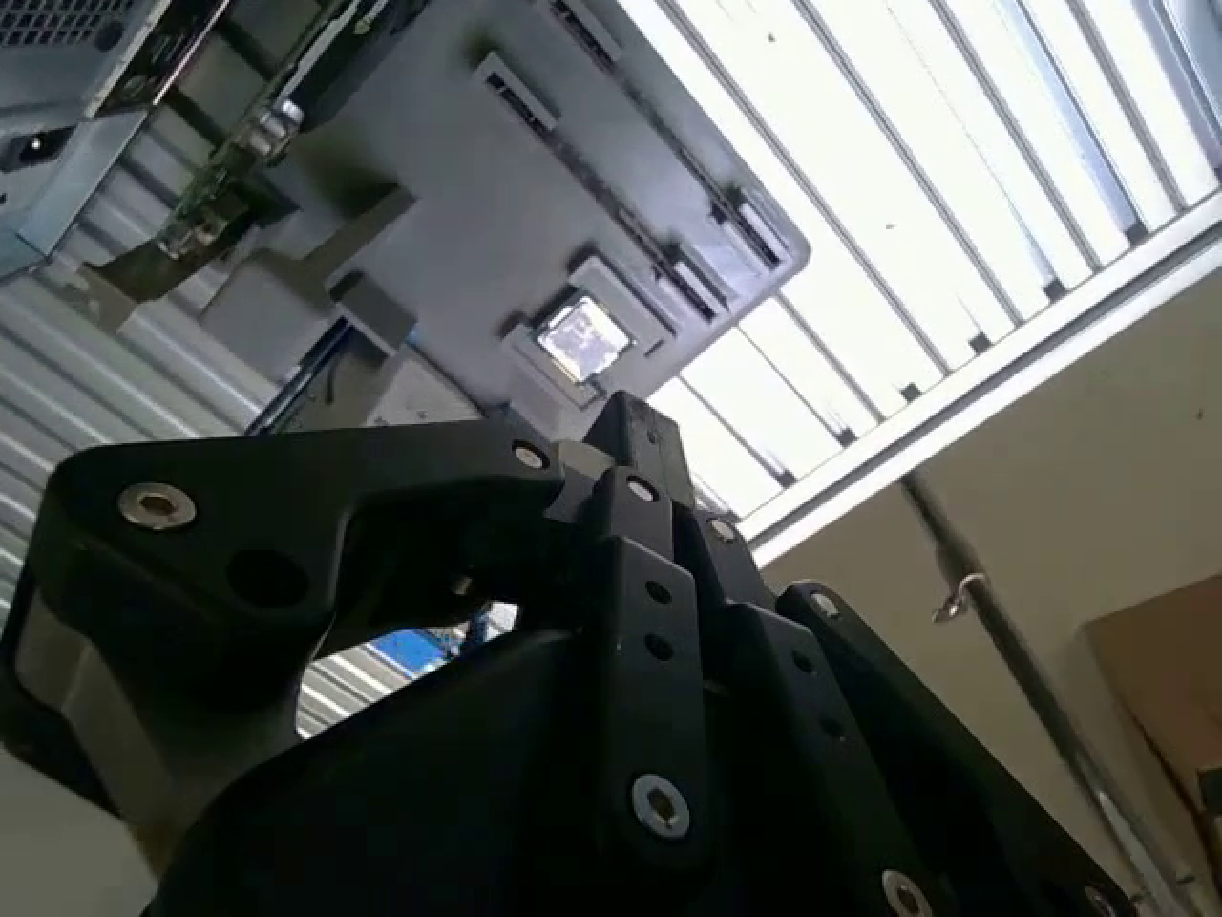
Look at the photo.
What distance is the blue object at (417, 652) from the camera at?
270 mm.
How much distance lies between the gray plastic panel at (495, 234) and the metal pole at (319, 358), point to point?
96 mm.
